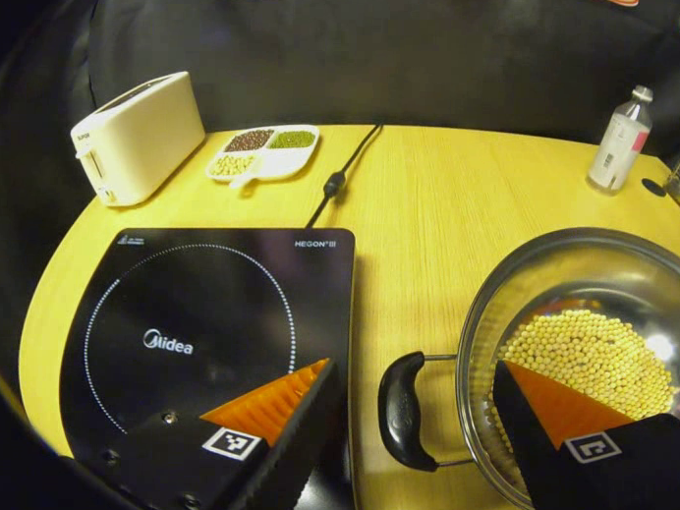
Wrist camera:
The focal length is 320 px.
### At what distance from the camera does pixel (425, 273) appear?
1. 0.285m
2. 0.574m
1

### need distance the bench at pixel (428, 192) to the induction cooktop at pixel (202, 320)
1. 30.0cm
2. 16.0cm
1

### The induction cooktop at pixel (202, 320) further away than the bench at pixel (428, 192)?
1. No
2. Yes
1

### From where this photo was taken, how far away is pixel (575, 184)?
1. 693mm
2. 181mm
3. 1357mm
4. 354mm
4

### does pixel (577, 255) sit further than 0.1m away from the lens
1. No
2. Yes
2

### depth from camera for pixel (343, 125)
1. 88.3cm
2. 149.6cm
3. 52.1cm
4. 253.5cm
3

